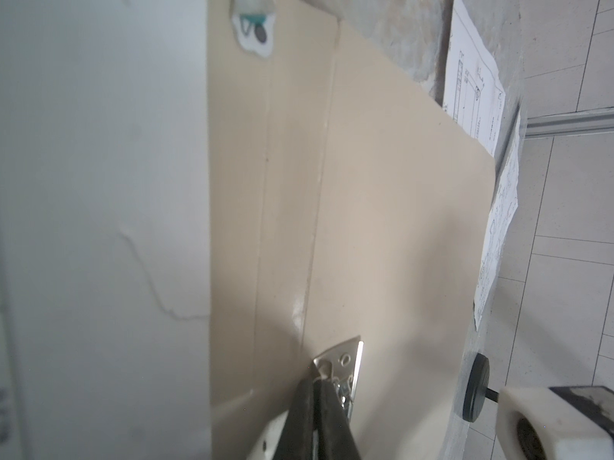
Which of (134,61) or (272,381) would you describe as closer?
(134,61)

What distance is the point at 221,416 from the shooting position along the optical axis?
0.251 feet

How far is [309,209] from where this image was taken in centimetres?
8.9

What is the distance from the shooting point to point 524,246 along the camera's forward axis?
0.562 metres

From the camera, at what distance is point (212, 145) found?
0.064m

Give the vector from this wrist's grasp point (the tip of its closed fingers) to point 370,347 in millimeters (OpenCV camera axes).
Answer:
(31, 1, 38)

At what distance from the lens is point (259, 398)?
0.085 meters

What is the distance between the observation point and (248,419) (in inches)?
3.29

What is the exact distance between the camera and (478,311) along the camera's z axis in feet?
1.353

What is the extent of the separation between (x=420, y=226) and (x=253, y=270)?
0.113 meters

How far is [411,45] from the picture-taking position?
13.3cm

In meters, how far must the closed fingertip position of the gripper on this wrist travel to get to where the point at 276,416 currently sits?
0.015

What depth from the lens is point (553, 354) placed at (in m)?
0.503

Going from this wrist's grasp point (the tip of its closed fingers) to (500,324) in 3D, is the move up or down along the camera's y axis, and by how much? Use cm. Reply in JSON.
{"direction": "down", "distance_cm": 14.6}

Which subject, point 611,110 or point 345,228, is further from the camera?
point 611,110

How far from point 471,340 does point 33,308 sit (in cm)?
49.9

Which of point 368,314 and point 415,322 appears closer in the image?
point 368,314

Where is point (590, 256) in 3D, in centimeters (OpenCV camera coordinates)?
(56.1, 4.9, 49.2)

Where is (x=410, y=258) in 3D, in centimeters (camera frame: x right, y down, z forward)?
(6.0, 1.6, 14.7)

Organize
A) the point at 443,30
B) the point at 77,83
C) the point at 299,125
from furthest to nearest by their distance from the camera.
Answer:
the point at 443,30 > the point at 299,125 > the point at 77,83

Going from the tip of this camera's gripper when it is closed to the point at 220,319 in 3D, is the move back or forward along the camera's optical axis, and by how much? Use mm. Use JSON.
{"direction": "back", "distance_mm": 19}

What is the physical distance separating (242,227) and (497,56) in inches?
13.38

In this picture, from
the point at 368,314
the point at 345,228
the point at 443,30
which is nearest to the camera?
the point at 345,228

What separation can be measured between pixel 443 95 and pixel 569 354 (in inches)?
24.60

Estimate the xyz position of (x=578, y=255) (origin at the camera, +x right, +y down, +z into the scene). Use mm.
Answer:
(549, 49, 503)

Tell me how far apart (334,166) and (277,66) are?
34 millimetres

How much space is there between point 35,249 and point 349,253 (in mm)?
89
